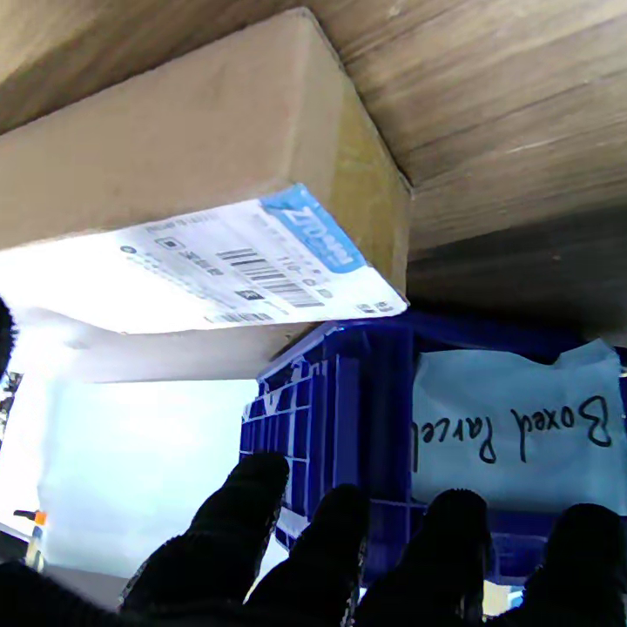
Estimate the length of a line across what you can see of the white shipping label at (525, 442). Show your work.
Physical span ≈ 8.3 cm
Edge pixels: (525, 358), (525, 510)
Span in the image = 510 - 358 = 152 px
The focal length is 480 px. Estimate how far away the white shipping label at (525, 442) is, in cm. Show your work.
Distance = focal length × physical span / span in the image = 480 × 8.3 / 152 = 26.2 cm
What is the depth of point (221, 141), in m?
0.100
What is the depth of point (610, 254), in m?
0.189
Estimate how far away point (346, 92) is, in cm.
11.2
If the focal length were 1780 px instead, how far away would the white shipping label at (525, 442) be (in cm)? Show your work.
Distance = focal length × physical span / span in the image = 1780 × 8.3 / 152 = 97.2 cm
